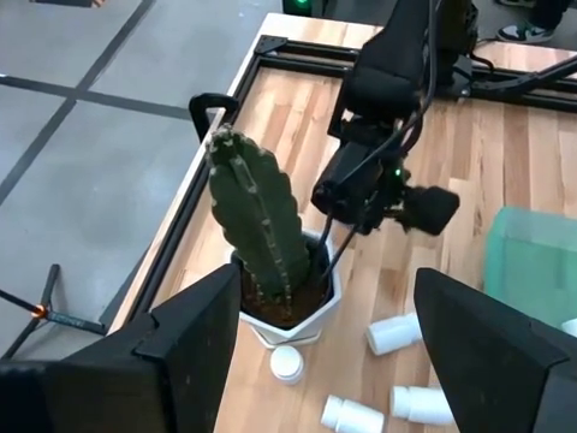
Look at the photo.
### Where does the white bottle at (393, 332) sit relative to the end effector, in its frame, along all three axes? Tell me briefly.
115 mm right, 261 mm down and 338 mm forward from the fingertips.

### Give the distance from the end effector fingertips to the tall green cactus at (256, 217). Tell me briefly.
207 mm in a straight line.

